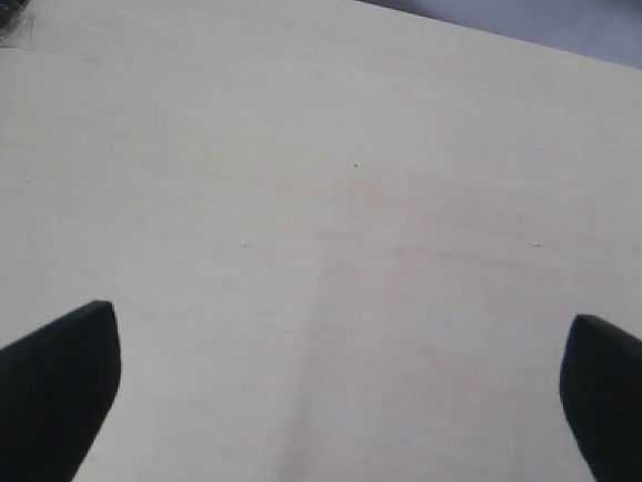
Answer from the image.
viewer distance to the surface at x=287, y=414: 0.295 m.
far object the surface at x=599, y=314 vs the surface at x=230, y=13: The surface at x=230, y=13.
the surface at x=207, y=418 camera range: 0.290 m.
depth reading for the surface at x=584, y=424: 0.112 m.
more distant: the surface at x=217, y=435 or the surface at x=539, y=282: The surface at x=539, y=282.
